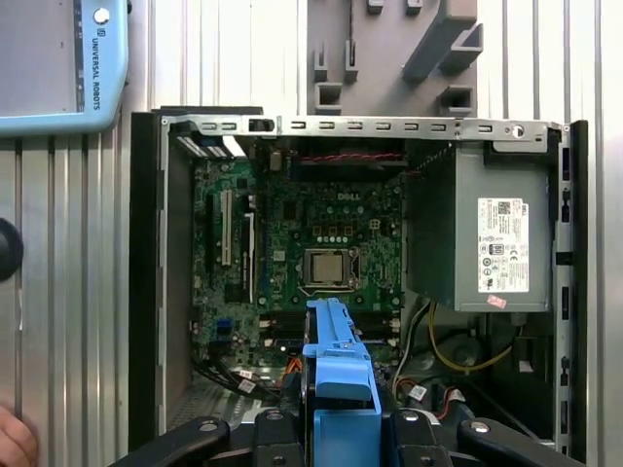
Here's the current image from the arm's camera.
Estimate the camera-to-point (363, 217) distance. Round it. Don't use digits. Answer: forty-five centimetres
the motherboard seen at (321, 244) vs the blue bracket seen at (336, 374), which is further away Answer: the motherboard
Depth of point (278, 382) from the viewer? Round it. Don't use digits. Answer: forty-three centimetres
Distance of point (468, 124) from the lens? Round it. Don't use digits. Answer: thirty centimetres
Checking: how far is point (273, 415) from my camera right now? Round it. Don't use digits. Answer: eleven centimetres
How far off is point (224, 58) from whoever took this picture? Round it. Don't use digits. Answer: forty-seven centimetres
